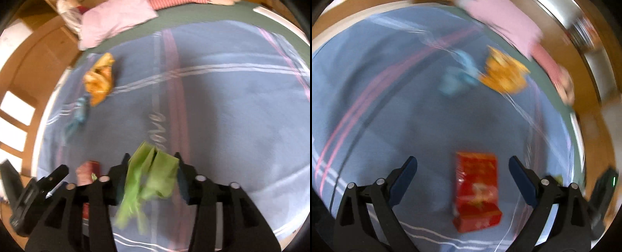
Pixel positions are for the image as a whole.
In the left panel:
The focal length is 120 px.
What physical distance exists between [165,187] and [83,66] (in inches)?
23.36

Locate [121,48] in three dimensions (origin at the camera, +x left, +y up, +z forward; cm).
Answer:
(12.2, 29.2, 37.2)

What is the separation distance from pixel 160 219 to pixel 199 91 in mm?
206

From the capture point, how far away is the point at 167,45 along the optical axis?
0.894 ft

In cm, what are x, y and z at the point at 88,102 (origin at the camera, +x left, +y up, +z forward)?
(18.3, 6.6, 30.0)

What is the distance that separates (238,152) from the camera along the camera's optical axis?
12.7 centimetres

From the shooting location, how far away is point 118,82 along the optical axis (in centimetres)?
27.9

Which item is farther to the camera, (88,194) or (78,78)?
(78,78)

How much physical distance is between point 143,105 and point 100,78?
0.141 m

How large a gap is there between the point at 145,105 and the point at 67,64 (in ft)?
2.627

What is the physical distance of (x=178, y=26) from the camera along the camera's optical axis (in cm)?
30.8

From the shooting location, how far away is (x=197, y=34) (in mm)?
251

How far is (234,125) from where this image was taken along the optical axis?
142 mm

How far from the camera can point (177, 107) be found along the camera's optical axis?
18.8cm

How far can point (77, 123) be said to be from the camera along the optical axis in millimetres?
268

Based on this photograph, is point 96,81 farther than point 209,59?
Yes

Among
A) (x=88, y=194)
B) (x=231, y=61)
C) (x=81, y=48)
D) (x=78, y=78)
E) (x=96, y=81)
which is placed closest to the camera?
(x=88, y=194)
